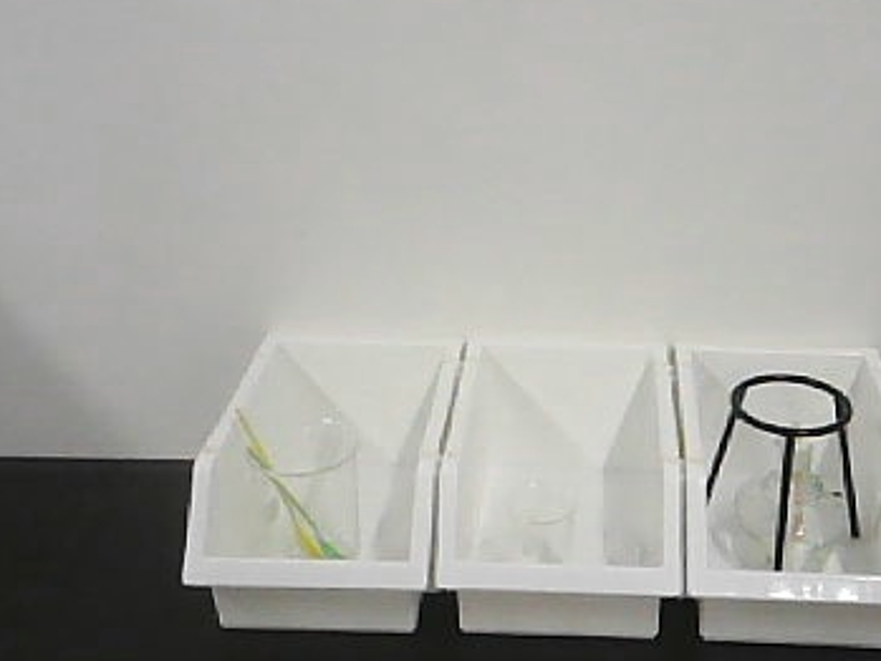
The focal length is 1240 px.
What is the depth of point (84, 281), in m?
0.959
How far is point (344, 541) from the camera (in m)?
0.901
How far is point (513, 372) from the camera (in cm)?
95.9
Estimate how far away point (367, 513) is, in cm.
92.8
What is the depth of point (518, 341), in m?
0.958
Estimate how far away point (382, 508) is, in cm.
94.3
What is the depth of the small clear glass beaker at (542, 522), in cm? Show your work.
Physical size ≈ 5.0 cm
Opposite edges: (508, 522), (576, 522)
Apparent size = 576 − 508 = 68 px
Depth = focal length × physical size / apparent size = 1240 × 5.0 / 68 = 91.2 cm
